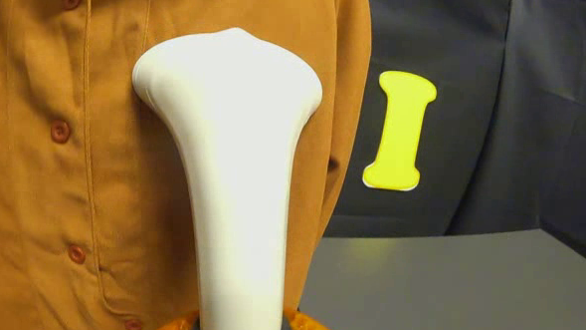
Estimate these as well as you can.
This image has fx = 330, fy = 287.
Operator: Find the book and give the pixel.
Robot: I can't tell, because I don't see any book.
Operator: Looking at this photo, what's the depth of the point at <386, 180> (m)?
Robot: 0.750 m
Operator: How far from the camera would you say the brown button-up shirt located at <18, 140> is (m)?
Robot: 0.155 m
